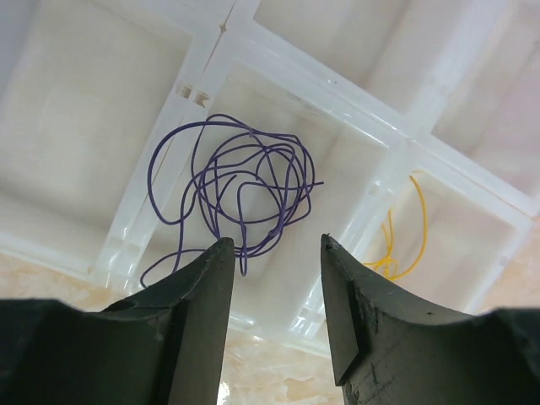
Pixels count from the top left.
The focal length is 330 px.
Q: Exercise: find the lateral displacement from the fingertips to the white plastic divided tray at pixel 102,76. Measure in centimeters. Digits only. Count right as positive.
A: -11.8
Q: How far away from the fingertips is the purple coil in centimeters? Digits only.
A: 11.9
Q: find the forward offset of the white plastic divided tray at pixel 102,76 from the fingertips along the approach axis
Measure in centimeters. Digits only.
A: 12.5
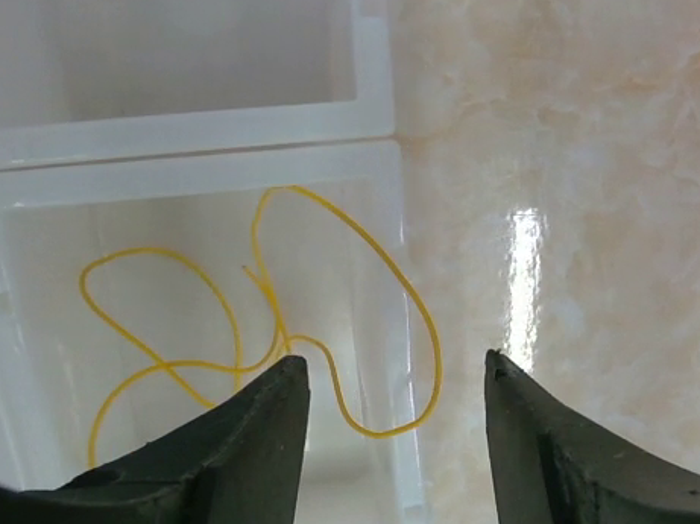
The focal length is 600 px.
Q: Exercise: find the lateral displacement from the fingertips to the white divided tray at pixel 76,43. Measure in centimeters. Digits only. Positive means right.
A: -11.9
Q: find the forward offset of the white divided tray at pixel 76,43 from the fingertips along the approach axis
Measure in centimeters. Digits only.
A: 12.9
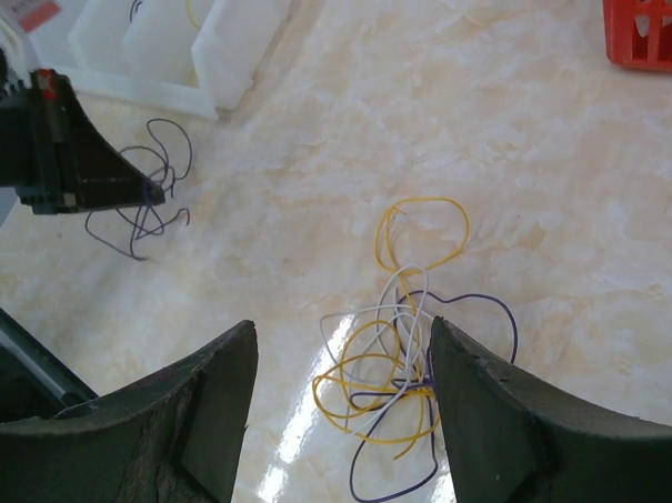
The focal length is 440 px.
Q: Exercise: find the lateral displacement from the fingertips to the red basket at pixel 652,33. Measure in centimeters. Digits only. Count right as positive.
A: +18.4
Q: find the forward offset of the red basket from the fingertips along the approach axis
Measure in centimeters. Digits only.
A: 19.6
